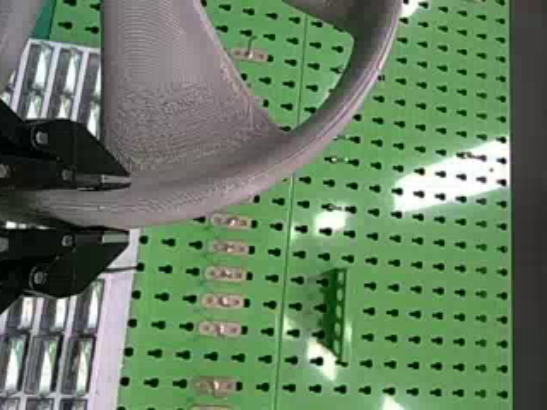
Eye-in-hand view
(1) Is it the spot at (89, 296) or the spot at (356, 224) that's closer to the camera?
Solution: The spot at (89, 296)
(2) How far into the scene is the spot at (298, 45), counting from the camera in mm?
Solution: 788 millimeters
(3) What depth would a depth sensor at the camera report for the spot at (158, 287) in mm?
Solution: 674 millimeters
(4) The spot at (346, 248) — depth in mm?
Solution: 738 millimeters
